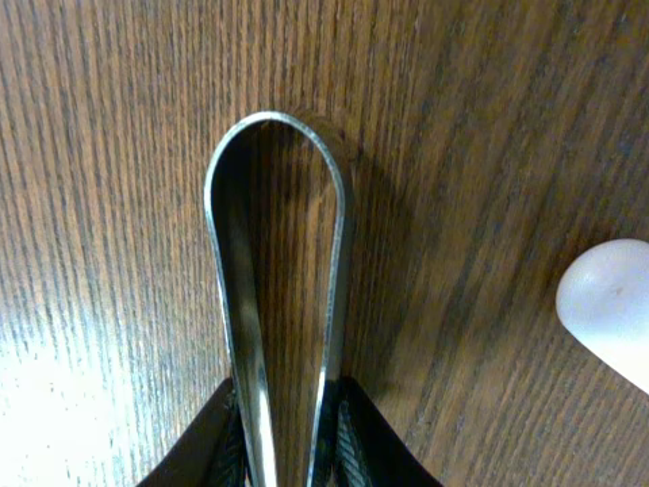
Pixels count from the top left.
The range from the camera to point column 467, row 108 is 81mm.
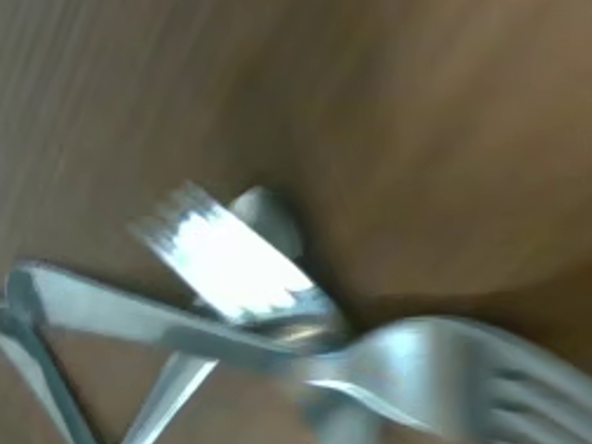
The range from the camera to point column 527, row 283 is 135mm.
